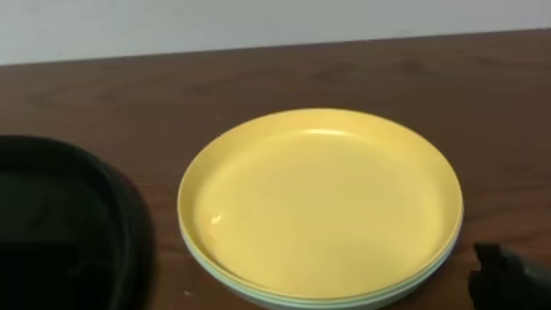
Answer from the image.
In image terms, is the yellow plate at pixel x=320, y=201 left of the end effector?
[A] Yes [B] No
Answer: [B] No
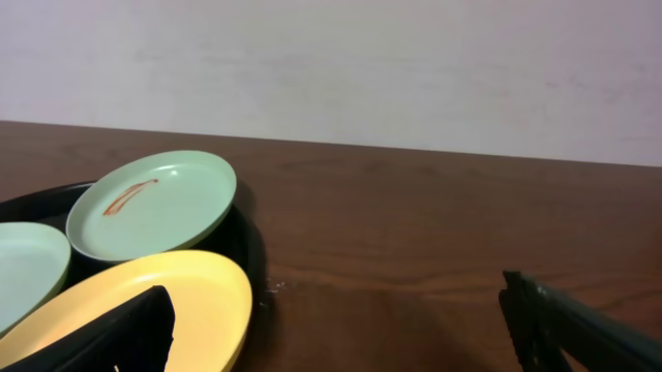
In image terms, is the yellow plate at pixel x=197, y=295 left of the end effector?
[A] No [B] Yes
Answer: [B] Yes
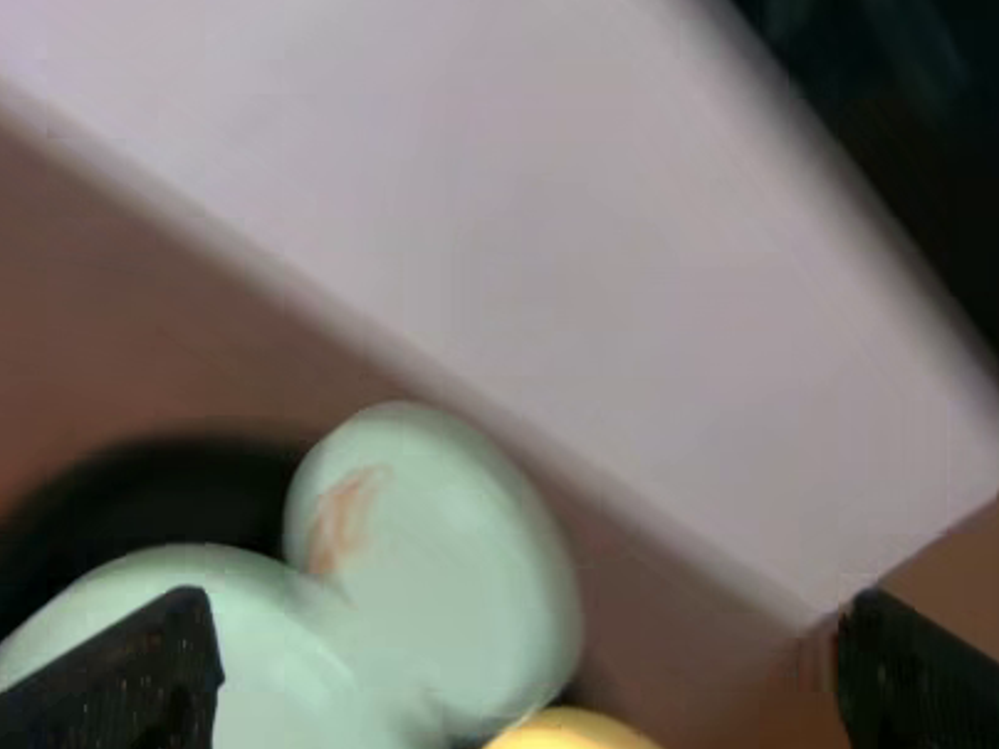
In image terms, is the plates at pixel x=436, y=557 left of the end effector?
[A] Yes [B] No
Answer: [A] Yes
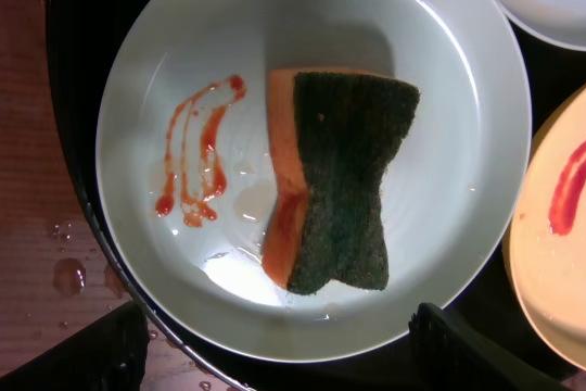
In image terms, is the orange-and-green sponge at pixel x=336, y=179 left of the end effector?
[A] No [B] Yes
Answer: [A] No
